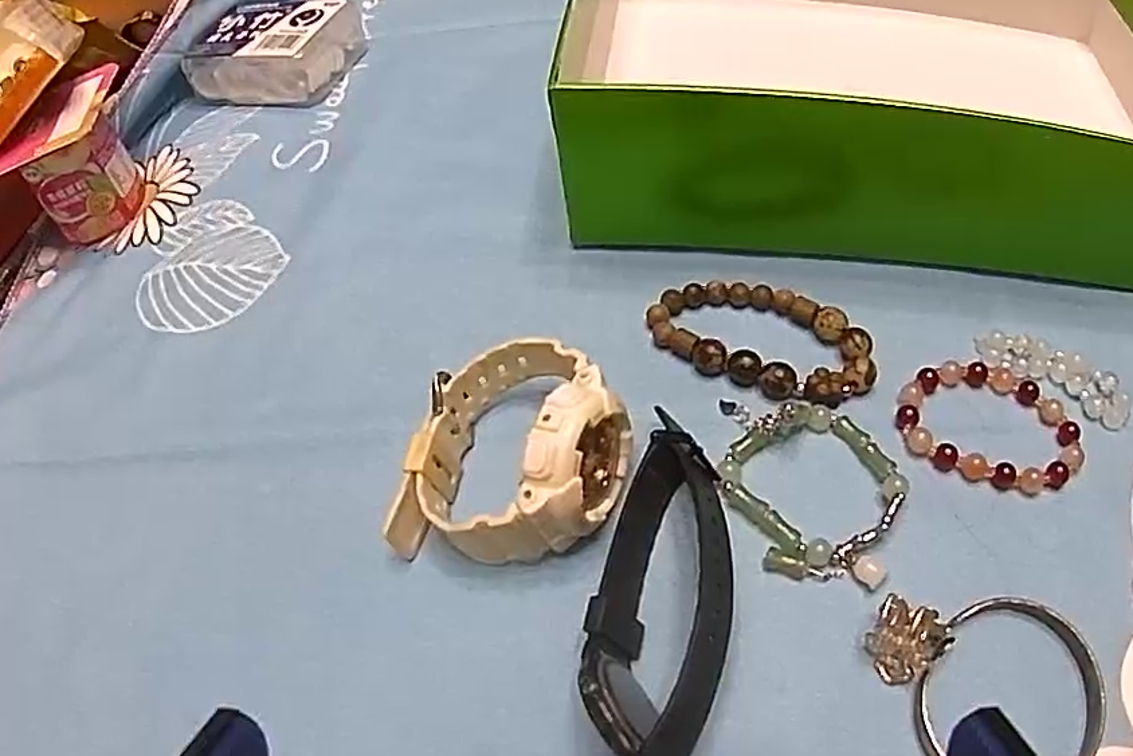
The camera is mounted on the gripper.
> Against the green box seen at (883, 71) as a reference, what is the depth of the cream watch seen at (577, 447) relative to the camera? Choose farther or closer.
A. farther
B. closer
B
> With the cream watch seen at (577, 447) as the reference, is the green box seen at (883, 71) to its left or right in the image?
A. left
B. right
B
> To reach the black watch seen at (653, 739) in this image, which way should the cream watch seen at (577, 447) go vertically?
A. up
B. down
B
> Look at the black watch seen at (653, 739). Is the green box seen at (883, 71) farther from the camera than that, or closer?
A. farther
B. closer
A
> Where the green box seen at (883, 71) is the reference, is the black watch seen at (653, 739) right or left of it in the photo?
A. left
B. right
A
